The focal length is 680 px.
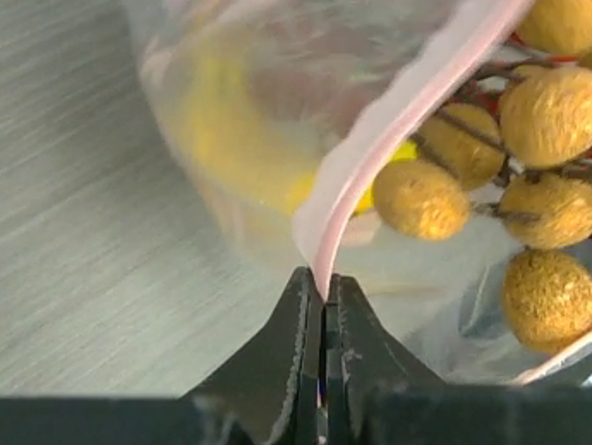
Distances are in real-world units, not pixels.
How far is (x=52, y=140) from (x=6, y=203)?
4.9cm

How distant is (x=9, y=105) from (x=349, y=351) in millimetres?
399

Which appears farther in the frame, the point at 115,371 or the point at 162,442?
the point at 115,371

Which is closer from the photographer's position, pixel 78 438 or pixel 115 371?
pixel 78 438

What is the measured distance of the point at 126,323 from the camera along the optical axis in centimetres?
46.2

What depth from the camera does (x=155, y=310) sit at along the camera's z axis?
1.540ft

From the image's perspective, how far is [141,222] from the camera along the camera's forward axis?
467mm

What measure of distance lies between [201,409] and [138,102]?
0.454 m

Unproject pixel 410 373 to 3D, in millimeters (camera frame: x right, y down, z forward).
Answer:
(15, 20, 90)

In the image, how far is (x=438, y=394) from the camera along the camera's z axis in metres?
0.035

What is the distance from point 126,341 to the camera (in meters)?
0.462

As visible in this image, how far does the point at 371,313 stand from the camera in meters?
0.118

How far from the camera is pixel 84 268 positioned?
1.484 feet

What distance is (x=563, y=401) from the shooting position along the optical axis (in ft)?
0.109

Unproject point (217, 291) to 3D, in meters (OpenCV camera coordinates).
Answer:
(-0.055, 0.049, 0.486)

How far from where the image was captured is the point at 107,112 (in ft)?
1.507

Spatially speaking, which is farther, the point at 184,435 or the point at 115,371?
the point at 115,371

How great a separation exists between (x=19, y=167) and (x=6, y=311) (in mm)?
91

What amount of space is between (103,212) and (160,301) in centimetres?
7.1

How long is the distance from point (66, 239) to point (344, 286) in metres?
0.351

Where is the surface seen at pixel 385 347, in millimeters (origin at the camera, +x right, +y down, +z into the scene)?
(13, 19, 100)
